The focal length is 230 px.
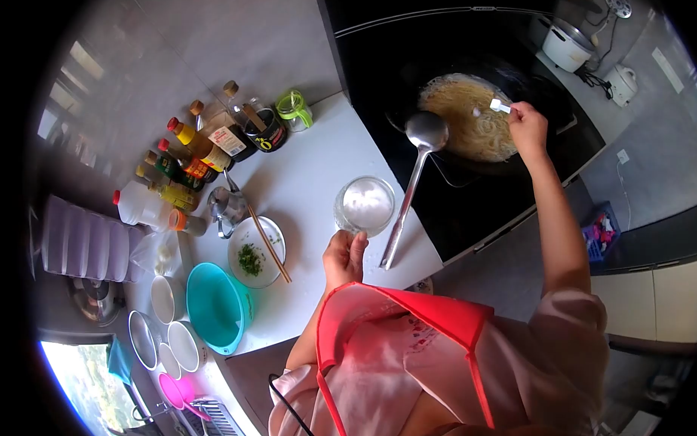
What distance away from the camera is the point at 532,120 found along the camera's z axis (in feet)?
0.831

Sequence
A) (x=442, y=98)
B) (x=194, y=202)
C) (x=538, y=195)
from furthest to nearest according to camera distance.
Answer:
(x=194, y=202), (x=442, y=98), (x=538, y=195)

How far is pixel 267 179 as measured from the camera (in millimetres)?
638

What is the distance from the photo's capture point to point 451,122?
1.547 feet

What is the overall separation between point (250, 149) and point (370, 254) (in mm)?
473

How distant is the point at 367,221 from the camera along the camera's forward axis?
399 millimetres

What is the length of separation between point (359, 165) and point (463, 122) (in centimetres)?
28.7

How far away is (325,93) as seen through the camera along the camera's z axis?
0.646 metres

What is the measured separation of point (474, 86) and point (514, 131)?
0.956 feet

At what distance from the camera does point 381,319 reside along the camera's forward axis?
1.338 ft

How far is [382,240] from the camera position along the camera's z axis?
0.534 metres

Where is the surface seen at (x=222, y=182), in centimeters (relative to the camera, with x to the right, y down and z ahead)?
(-40.7, -11.1, 66.2)

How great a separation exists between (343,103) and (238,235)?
1.613 ft

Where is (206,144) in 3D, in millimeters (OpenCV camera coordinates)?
(-424, -210, 563)

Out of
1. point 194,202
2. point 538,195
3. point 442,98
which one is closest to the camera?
point 538,195

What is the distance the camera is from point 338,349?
15.08 inches

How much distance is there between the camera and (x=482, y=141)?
0.443 meters

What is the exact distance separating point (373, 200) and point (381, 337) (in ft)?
0.720

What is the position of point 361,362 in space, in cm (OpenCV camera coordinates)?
(1.3, 18.6, 25.7)

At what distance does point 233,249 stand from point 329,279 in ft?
1.223

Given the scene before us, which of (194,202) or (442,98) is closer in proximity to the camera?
(442,98)
